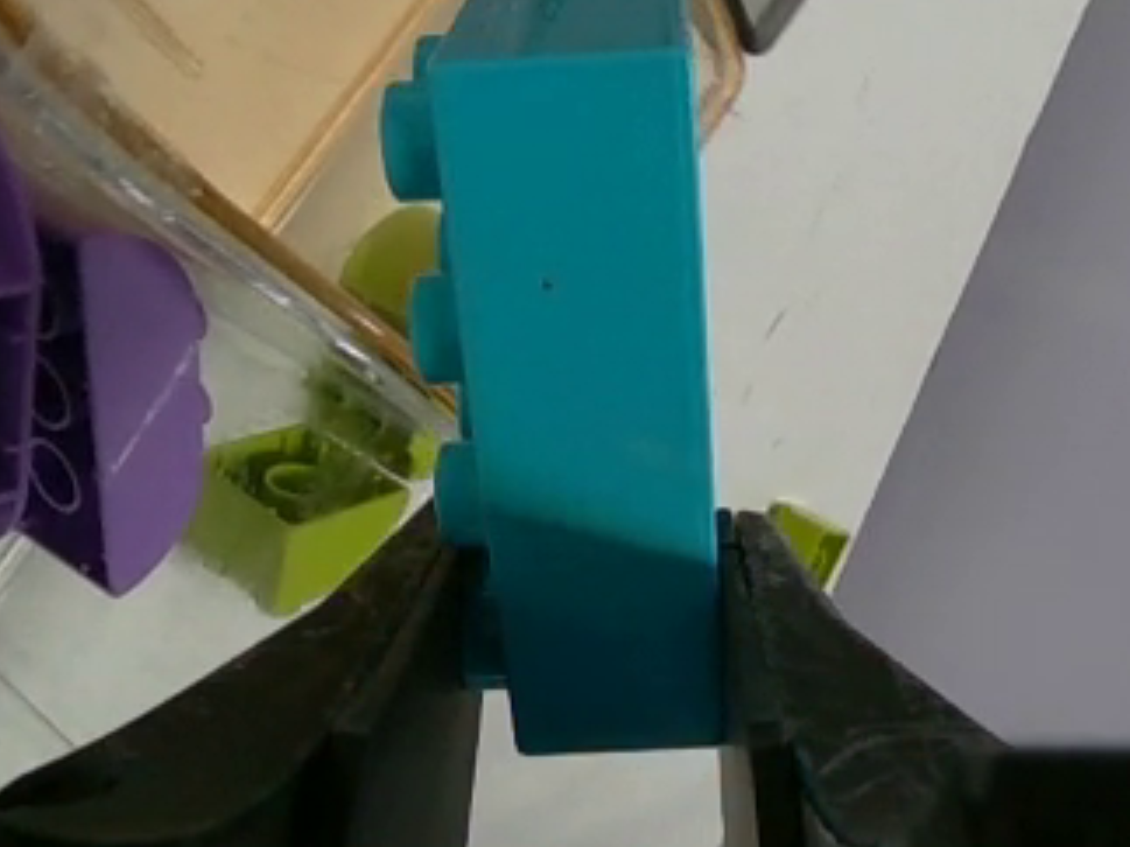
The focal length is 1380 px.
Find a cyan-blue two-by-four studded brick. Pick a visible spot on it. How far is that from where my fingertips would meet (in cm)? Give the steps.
Where the fingertips would meet: pixel (602, 535), depth: about 14.9 cm
Cyan-blue two-by-four studded brick: pixel (544, 120), depth: about 10.2 cm
Ahead = object depth - fingertip depth = 10.2 - 14.9 = -4.7 cm
Right of the fingertips: about -0.3 cm
Down from the fingertips: about -3.6 cm
Straight-line distance = sqrt(ahead^2 + right^2 + down^2) = sqrt((-4.7)^2 + (-0.3)^2 + (-3.6)^2) = 5.9 cm
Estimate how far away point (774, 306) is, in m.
0.447
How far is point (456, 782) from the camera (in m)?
0.118
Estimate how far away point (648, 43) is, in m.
0.103
